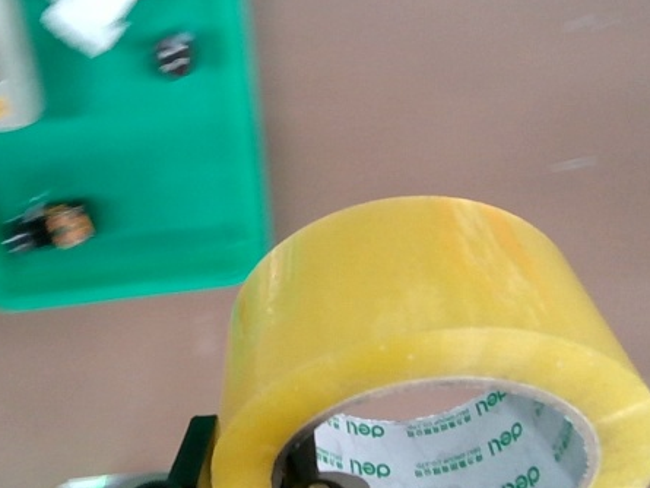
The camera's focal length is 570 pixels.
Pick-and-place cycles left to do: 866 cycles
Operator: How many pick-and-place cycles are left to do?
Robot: 866 cycles
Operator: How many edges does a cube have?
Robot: A cube has 12 edges.
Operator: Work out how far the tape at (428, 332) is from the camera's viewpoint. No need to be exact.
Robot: Depth: 0.10 m.
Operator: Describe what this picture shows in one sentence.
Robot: A roll of yellowish packing tape is close to the camera above a brownish surface, with a green tray holding a few small blurry items at the upper left.
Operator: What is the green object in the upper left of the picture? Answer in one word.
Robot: Tray
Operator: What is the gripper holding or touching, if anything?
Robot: The gripper appears to be holding a large roll of yellowish clear tape.
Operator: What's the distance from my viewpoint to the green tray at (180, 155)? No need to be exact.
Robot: Its depth is about 0.48 m.
